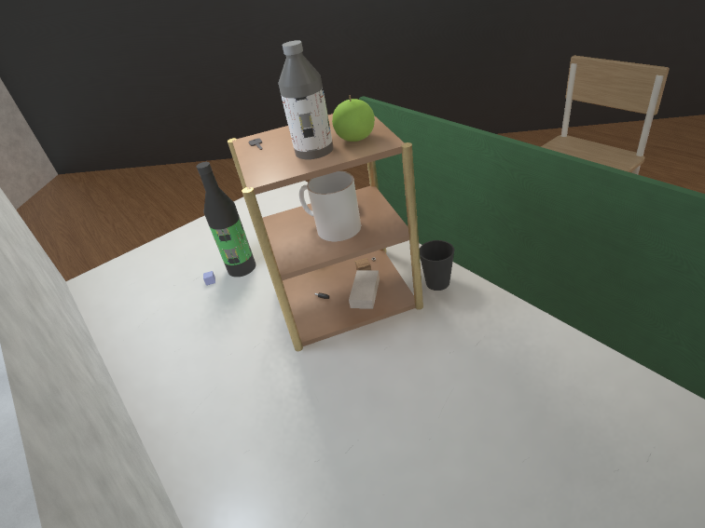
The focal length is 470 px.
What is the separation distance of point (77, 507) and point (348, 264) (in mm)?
869

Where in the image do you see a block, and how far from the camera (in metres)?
[364,289], 1.051 metres

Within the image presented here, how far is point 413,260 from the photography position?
0.94 m

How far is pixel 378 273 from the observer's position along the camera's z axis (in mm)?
1090

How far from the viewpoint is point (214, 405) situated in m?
0.91

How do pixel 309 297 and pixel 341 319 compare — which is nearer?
pixel 341 319

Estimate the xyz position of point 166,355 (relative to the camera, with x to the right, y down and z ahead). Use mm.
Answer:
(-409, 200, 1033)

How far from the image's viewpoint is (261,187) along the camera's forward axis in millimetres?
762

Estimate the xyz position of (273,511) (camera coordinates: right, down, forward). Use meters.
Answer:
(-0.123, 0.387, 0.733)

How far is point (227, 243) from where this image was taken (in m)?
1.15

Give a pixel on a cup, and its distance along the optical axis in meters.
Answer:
(436, 269), 1.018 meters

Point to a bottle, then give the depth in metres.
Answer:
(226, 225), 1.120 metres

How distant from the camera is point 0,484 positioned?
11.40 inches

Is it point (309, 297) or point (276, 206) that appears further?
point (276, 206)

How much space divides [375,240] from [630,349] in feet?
2.76

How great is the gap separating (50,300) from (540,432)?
86.6 cm

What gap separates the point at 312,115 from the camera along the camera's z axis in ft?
2.51

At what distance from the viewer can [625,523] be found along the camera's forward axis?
64.9 cm

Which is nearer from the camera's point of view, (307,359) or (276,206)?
(307,359)

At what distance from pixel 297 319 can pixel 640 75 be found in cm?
190.4
